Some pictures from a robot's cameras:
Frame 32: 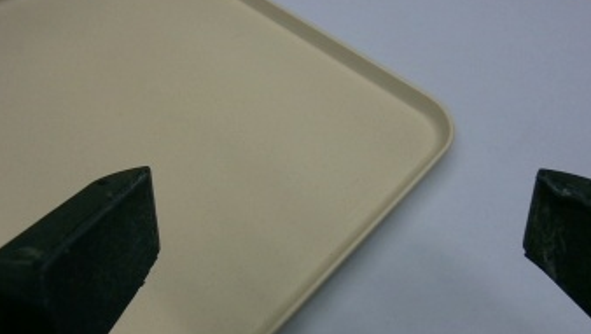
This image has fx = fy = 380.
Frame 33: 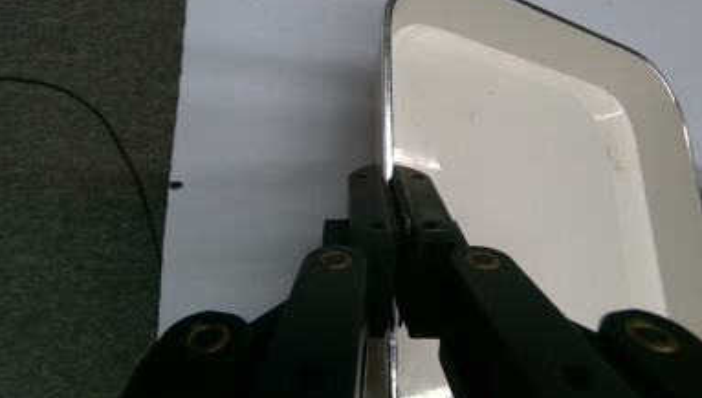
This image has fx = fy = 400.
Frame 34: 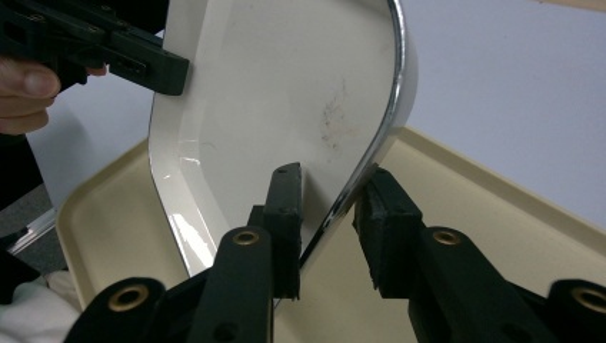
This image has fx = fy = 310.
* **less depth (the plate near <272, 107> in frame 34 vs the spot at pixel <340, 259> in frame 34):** The plate near <272, 107> in frame 34.
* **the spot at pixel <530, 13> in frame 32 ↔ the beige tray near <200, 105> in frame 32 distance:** 0.305 m.
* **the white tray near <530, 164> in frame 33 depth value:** 0.160 m.
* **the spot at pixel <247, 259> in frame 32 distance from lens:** 0.203 m.
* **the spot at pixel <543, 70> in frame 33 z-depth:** 0.172 m.
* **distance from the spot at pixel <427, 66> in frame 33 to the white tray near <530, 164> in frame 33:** 0.057 m.
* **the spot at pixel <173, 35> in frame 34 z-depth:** 0.171 m.
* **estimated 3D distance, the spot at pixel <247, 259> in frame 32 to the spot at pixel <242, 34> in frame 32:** 0.196 m.
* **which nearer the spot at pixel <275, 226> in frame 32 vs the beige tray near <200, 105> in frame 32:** The spot at pixel <275, 226> in frame 32.
